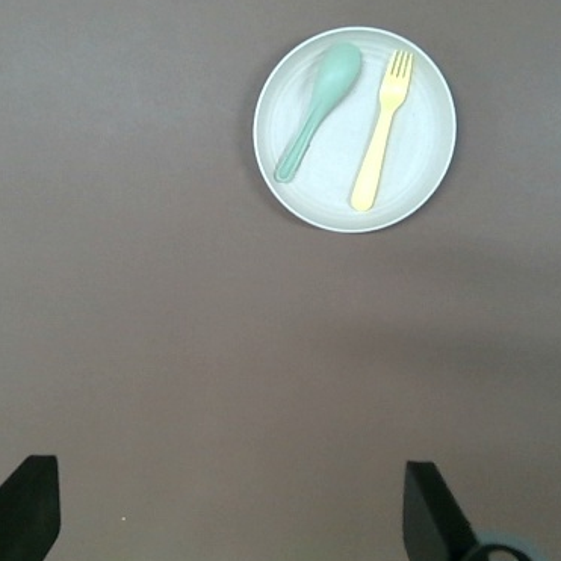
1. Tell me the width of the plate at <424, 126> in the real world. Use meters.
From the image, the width of the plate at <424, 126> is estimated at 0.194 metres.
2. Distance of the fork at <396, 77> from the lens? Use meters.
The distance from the camera to the fork at <396, 77> is 0.557 metres.
3. Distance of the spoon at <340, 65> from the lens? Use meters.
The z-distance from the camera to the spoon at <340, 65> is 0.555 metres.
